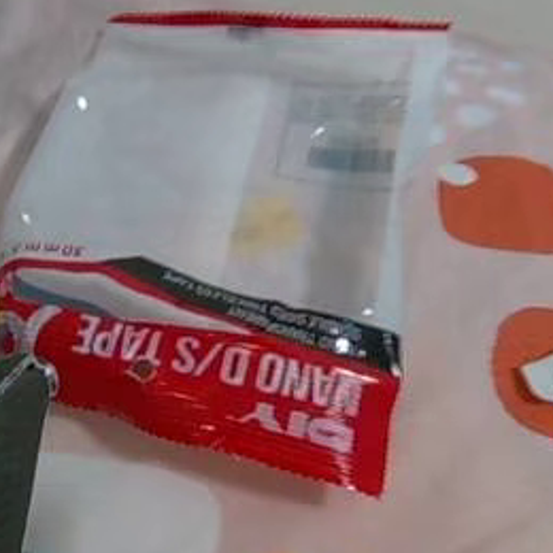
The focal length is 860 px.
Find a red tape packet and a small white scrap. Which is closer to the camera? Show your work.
Red tape packet: at (190, 375), depth ≈ 22.8 cm
Small white scrap: at (549, 375), depth ≈ 26.0 cm
Compare the depths: 22.8 < 26.0
Answer: red tape packet
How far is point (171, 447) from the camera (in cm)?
24.4
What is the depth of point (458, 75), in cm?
33.1
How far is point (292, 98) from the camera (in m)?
0.294
